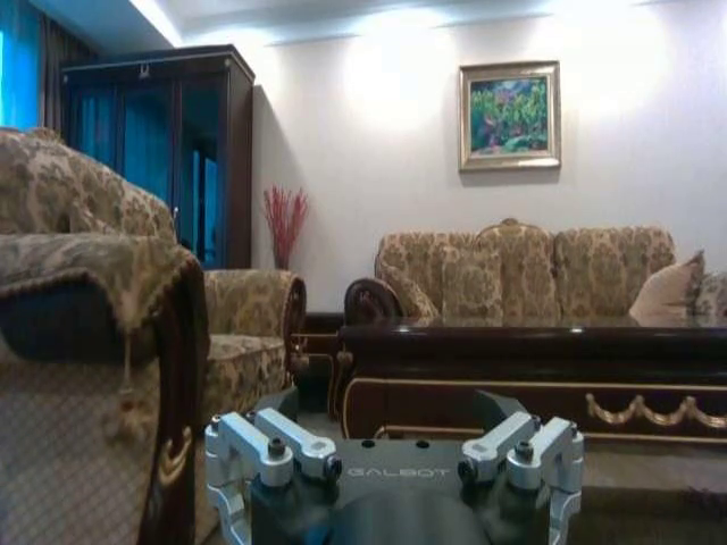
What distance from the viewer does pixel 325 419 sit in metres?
2.176

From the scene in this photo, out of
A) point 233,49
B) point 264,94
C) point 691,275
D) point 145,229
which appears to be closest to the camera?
point 145,229

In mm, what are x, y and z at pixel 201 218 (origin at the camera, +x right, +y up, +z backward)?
(-1351, 328, -2929)

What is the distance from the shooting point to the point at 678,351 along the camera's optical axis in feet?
2.855

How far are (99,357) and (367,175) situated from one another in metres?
2.497

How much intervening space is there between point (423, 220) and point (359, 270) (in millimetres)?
605

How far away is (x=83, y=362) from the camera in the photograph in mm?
791

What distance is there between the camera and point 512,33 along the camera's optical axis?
9.807 feet

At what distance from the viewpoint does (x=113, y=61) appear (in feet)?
9.803

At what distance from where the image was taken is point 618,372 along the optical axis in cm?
89.5

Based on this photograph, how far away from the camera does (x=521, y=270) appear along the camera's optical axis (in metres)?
2.594

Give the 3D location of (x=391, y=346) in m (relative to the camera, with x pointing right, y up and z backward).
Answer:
(0.057, -0.146, -0.966)

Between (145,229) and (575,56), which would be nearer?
(145,229)

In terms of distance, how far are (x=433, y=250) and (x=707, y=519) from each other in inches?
69.38

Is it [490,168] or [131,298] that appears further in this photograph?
[490,168]

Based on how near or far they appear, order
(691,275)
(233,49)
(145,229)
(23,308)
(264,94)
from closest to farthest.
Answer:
(23,308) → (145,229) → (691,275) → (233,49) → (264,94)

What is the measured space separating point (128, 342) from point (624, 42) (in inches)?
141.14

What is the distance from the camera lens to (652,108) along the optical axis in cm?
280.7

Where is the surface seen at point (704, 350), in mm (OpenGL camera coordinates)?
(794, -139, -860)

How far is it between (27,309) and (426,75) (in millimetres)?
2910

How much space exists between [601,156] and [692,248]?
0.812m

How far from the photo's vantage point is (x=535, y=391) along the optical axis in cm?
92.0

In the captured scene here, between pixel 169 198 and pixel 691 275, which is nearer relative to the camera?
pixel 691 275
